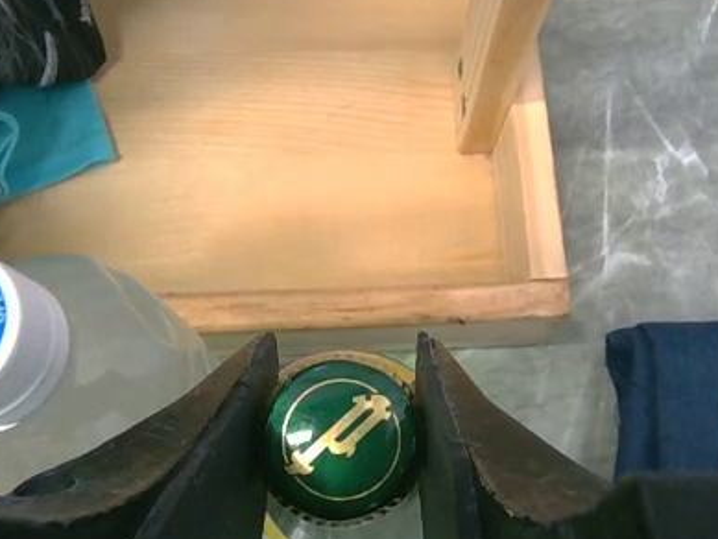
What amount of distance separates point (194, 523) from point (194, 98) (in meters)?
0.31

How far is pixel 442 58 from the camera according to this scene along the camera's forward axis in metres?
0.38

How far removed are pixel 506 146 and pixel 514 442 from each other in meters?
0.26

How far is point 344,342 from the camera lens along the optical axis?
1.018 feet

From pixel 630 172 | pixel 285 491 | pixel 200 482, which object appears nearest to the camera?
pixel 200 482

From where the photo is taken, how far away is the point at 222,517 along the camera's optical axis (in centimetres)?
10.1

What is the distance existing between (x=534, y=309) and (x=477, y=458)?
21.0cm

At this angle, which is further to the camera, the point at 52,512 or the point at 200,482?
the point at 200,482

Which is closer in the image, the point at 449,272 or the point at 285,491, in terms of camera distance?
the point at 285,491

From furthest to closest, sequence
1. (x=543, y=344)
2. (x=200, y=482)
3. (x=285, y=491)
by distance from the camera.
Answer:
1. (x=543, y=344)
2. (x=285, y=491)
3. (x=200, y=482)

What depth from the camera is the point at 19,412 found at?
139 mm

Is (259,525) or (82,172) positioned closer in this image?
(259,525)

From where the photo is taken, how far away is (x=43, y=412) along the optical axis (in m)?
0.15

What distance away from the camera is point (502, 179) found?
339 mm

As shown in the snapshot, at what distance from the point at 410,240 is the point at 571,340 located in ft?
0.29

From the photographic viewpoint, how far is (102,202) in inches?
13.84

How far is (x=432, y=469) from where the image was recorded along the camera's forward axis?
0.11m

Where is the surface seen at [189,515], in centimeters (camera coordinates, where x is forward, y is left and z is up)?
(8.3, 1.9, -2.8)

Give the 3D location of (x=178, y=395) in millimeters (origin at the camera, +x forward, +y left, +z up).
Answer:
(179, 44, -31)

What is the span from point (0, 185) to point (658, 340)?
298mm

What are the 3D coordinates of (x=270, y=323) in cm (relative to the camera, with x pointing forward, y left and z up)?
(28.5, 3.5, -2.1)

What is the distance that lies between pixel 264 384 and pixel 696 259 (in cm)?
28.6

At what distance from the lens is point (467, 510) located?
0.07 m
